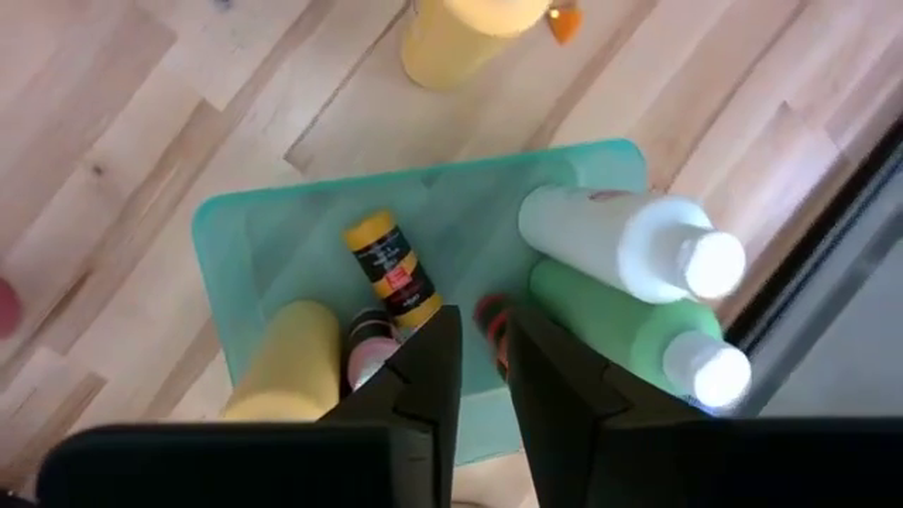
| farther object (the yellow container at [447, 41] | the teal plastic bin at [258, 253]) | The teal plastic bin. |
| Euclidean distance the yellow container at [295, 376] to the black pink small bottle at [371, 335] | 7.2cm. |
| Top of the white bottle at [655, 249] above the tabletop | 16.5cm. |
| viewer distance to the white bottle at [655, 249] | 18.9cm. |
